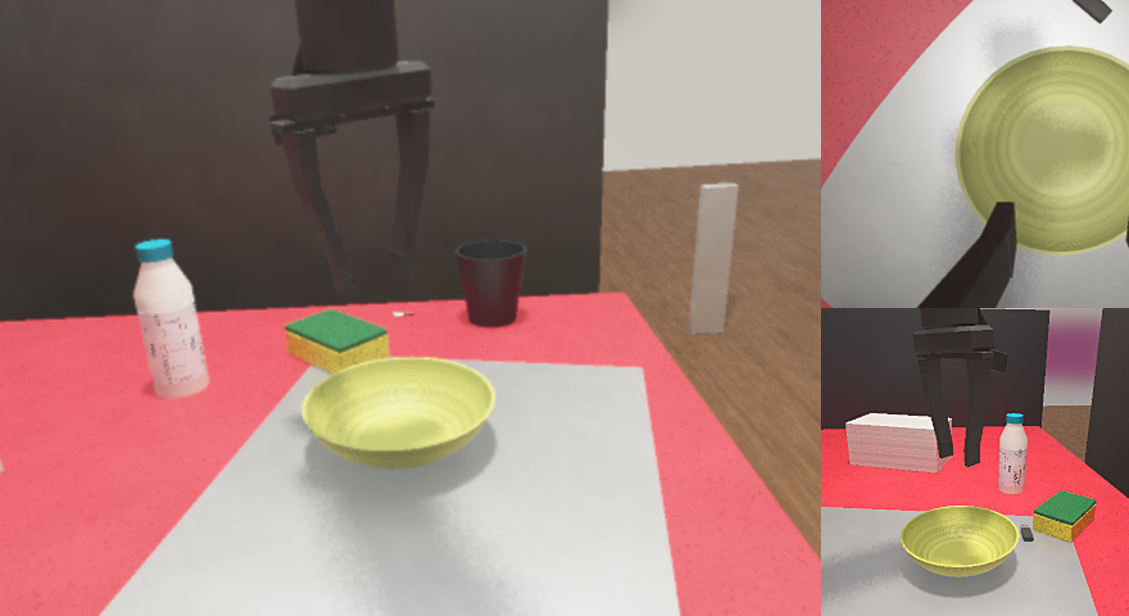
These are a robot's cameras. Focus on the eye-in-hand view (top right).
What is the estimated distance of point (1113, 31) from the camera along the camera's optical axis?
0.201m

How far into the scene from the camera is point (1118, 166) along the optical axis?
0.222 metres

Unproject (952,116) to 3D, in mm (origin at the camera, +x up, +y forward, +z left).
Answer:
(29, 243, 18)

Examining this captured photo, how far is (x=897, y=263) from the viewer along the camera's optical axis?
0.973ft

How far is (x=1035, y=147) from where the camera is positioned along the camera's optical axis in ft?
0.766

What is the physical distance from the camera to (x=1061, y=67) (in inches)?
7.79

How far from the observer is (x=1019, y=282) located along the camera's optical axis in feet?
0.914

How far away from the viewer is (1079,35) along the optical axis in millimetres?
208

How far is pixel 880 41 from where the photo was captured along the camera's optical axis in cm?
23.7

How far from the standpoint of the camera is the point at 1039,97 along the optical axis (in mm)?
220

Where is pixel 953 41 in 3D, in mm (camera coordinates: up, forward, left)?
(85, 226, 19)

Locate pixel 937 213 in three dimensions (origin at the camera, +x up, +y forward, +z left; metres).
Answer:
(-0.052, 0.270, 0.034)
